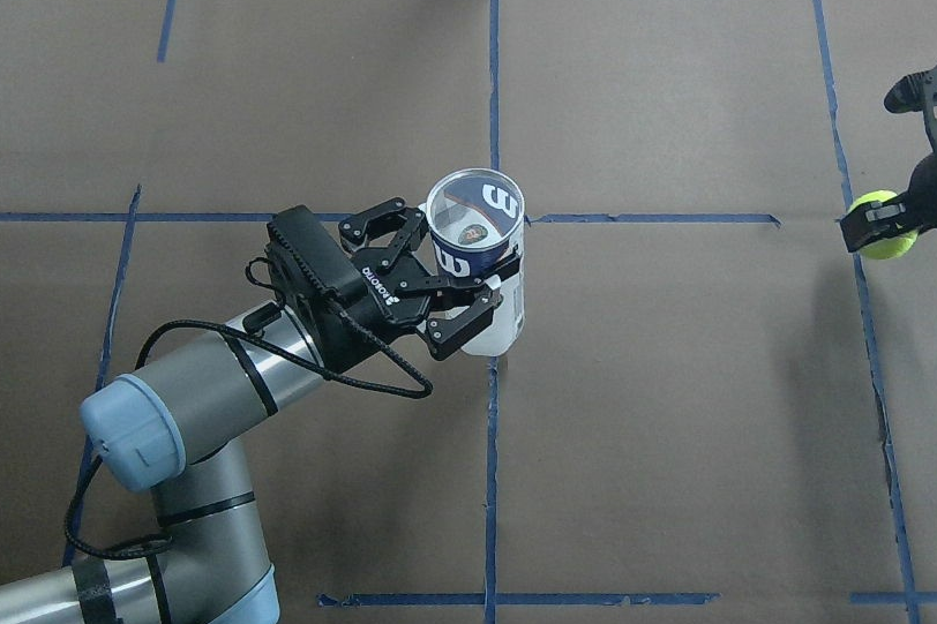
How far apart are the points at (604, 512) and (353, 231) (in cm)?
36.7
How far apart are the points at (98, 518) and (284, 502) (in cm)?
17.9
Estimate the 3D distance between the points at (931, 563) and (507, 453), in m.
0.418
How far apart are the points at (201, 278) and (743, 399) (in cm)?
58.5
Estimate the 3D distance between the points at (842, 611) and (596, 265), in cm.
41.6
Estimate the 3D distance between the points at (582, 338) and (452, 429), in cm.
16.5
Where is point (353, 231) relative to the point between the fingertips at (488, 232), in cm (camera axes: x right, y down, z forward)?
-10.8, 0.2, -2.6
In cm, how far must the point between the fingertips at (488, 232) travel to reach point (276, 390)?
21.8
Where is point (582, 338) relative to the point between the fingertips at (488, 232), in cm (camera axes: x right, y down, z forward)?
9.3, 9.4, 17.6
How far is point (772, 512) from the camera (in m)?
0.788
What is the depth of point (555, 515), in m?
0.784
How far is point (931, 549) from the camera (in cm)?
77.4
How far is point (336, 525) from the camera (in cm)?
77.9
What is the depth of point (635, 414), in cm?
81.9
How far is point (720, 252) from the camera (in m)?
0.886
